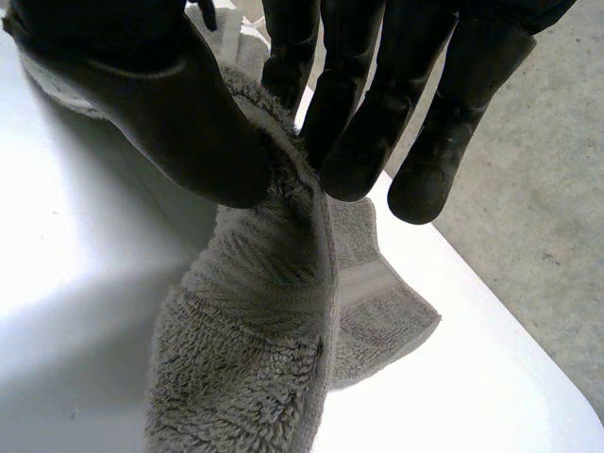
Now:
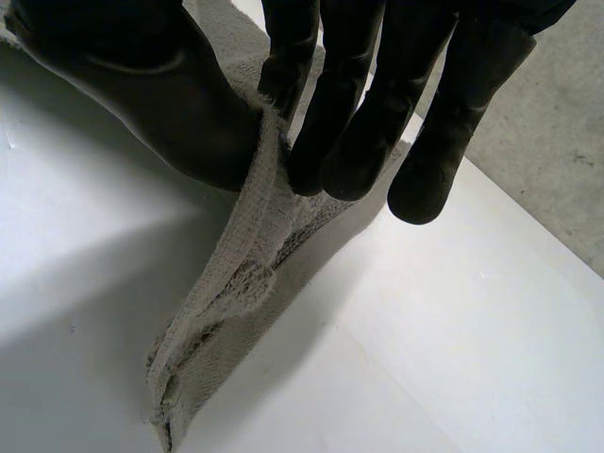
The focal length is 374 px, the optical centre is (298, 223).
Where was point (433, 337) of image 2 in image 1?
[387, 433]
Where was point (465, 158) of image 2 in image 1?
[445, 240]
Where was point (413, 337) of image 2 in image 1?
[369, 432]
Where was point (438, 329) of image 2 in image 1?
[393, 425]
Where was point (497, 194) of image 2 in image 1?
[472, 280]
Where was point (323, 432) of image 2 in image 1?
out of view
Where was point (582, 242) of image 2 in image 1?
[547, 335]
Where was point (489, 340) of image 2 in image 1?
[440, 438]
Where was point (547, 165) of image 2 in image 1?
[519, 258]
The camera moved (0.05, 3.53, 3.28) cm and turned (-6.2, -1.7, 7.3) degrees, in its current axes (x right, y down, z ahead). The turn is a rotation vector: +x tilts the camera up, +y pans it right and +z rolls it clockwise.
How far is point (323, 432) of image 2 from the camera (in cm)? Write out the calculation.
In image 1: out of view, so can't triangulate
Depth by eye ≈ 15.5 cm
